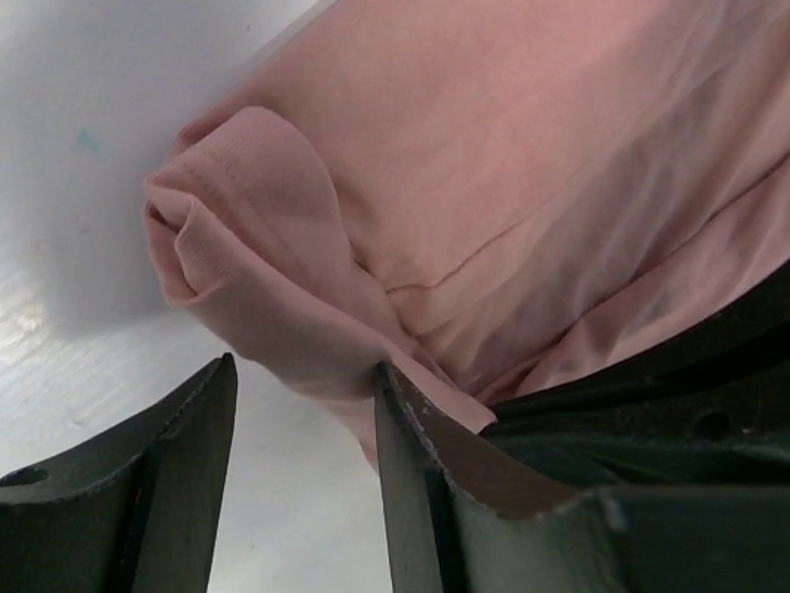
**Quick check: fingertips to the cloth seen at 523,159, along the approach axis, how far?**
approximately 6.8 cm

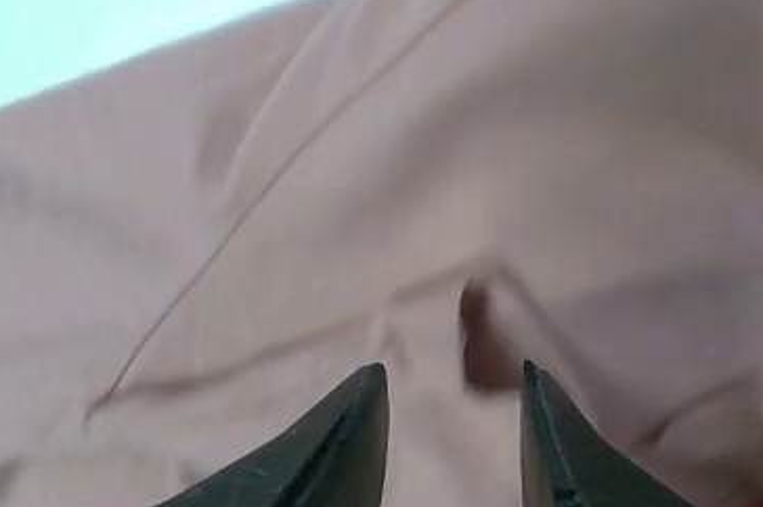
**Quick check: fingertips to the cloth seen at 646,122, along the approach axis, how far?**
approximately 6.6 cm

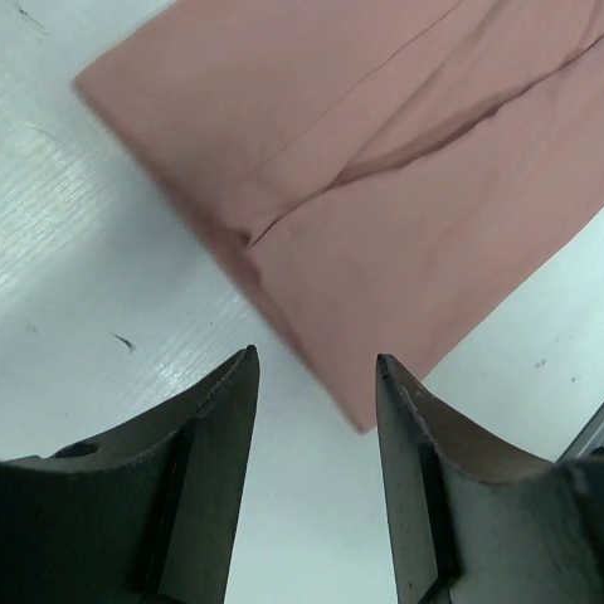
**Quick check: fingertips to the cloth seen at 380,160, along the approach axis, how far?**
approximately 15.8 cm

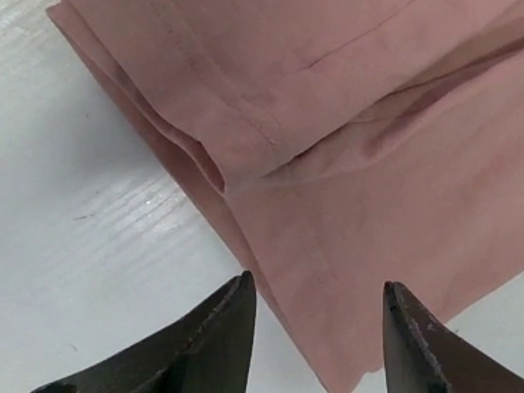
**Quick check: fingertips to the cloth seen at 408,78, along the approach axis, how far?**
approximately 8.8 cm

